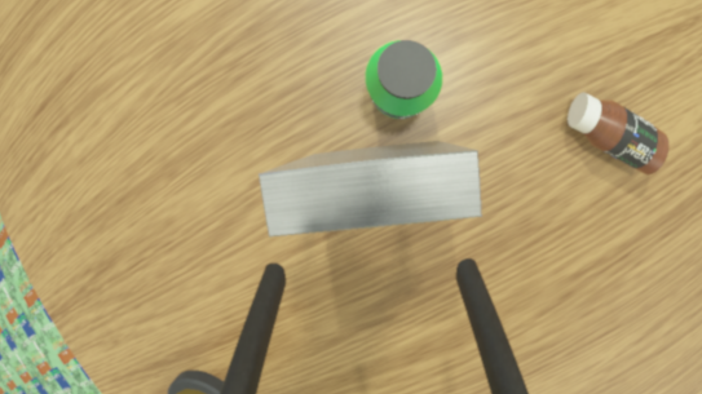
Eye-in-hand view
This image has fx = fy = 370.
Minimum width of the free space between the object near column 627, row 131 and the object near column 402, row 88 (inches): 4.6
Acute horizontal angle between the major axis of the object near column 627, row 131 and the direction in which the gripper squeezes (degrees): 20
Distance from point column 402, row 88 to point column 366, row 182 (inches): 2.2
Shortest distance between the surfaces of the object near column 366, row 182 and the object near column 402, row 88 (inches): 0.8
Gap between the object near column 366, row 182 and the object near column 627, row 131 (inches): 4.3
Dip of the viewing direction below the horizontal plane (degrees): 78
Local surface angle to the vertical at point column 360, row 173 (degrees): 90
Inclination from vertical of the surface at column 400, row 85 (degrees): 89
